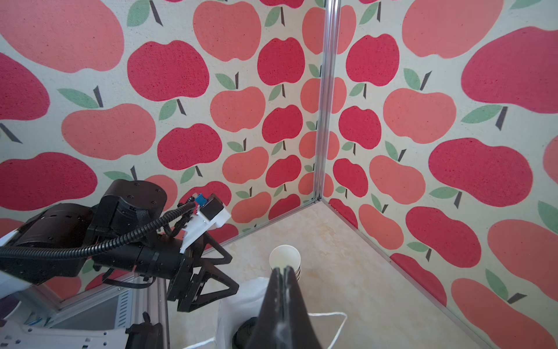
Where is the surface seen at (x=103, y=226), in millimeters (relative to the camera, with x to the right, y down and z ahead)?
(-211, 64, 233)

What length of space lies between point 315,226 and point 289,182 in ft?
0.703

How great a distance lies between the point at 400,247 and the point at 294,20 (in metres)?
0.804

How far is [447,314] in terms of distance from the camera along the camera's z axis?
1.870 feet

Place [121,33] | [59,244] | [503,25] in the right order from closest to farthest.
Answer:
1. [59,244]
2. [503,25]
3. [121,33]

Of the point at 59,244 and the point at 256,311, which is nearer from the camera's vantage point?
the point at 59,244

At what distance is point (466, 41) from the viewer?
1.406ft

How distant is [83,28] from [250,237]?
734 millimetres

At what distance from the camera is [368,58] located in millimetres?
626

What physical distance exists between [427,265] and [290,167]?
57.6cm

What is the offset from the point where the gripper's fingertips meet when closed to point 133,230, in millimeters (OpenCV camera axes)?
(-181, 20, 144)

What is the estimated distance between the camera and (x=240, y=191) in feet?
2.608

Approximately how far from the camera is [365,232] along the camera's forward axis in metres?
0.819

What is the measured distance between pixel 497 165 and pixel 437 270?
34.2 centimetres

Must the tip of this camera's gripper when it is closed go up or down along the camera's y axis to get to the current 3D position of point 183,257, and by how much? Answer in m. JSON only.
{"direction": "down", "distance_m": 0.075}

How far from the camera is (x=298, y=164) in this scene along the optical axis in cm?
89.8

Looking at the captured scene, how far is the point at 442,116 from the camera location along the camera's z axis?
49.8cm

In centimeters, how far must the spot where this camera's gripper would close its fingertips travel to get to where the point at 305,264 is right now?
67.4

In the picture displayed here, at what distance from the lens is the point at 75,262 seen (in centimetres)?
22.0

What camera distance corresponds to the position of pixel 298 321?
6.5 centimetres

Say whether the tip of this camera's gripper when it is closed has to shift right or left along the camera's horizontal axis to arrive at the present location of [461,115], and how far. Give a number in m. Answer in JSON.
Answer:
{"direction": "right", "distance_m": 0.432}

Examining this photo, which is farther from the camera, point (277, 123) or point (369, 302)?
point (277, 123)

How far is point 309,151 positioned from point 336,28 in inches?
17.42

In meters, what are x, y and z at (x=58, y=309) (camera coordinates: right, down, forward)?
(-0.694, 0.411, 0.613)

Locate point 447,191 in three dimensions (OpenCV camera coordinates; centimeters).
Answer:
(45.3, 5.9, 52.9)

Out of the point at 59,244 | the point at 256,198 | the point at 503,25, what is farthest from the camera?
the point at 256,198

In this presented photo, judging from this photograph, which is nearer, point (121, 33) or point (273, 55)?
point (121, 33)
